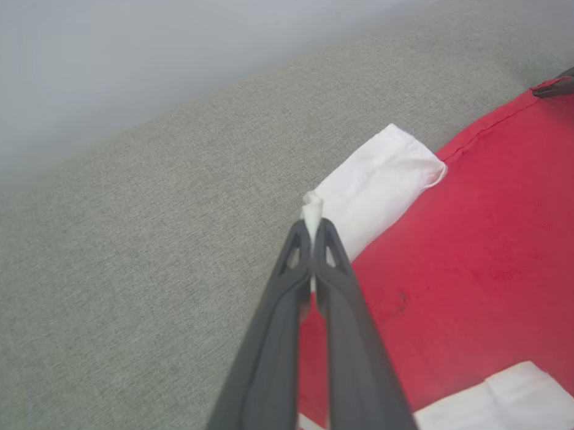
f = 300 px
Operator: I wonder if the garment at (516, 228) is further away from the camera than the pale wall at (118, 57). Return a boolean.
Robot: False
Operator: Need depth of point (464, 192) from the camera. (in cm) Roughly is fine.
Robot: 25 cm.
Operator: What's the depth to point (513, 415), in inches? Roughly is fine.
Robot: 7 in.
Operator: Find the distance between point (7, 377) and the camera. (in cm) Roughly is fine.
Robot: 22 cm.
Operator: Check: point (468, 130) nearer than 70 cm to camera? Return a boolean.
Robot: True
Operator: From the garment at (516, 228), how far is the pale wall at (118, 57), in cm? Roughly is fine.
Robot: 51 cm.
